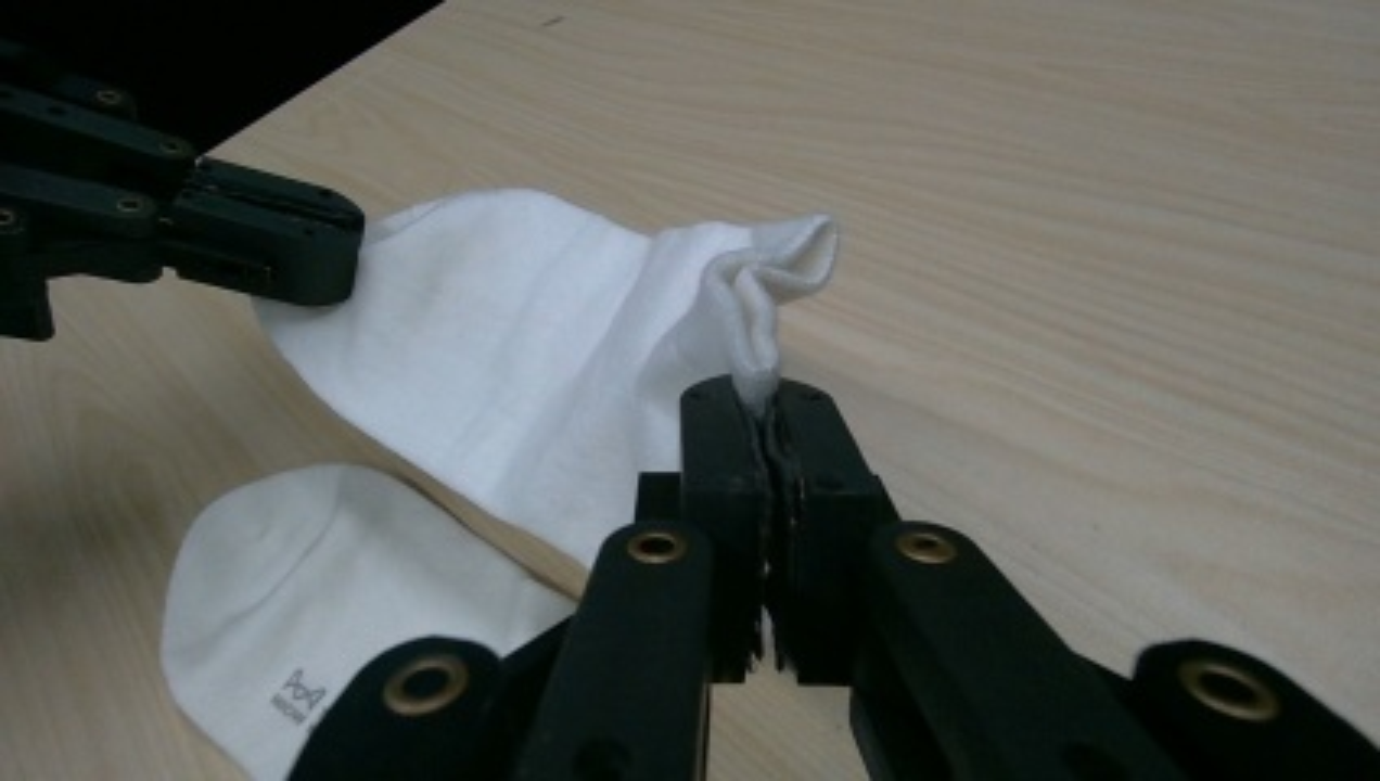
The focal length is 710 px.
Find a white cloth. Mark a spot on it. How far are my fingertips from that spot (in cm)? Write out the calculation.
Where the fingertips would meet: at (744, 431), depth ≈ 11.2 cm
White cloth: at (327, 571), depth ≈ 21.5 cm
Forward = object depth - fingertip depth = 21.5 - 11.2 = 10.3 cm
Right of the fingertips ≈ -11.9 cm
Down from the fingertips ≈ 4.9 cm
Straight-line distance = sqrt(forward^2 + right^2 + down^2) = sqrt(10.3^2 + (-11.9)^2 + 4.9^2) = 16.5 cm
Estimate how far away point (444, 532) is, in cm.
21.3
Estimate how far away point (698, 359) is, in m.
0.124
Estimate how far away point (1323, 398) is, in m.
0.184
